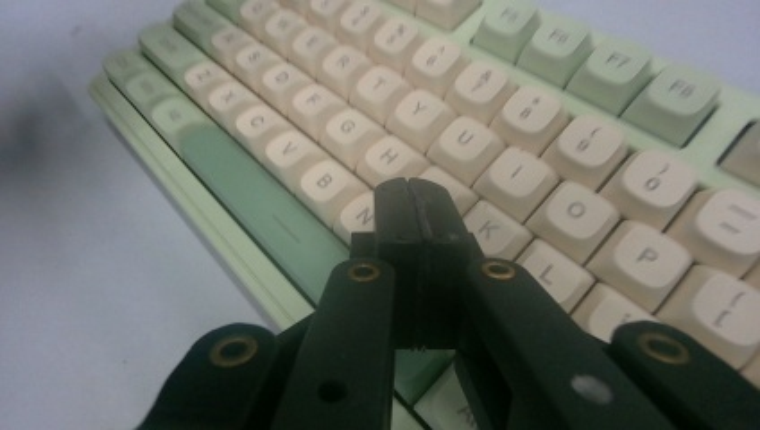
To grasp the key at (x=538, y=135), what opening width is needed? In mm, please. I'd estimate 16 millimeters.
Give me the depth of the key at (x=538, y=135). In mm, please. Roughly 111 millimeters from the viewpoint.
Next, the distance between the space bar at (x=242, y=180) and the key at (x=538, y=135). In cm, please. Best guess: 9.2 centimeters.
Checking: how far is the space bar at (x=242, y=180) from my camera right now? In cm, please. The space bar at (x=242, y=180) sits about 12.7 centimeters away.
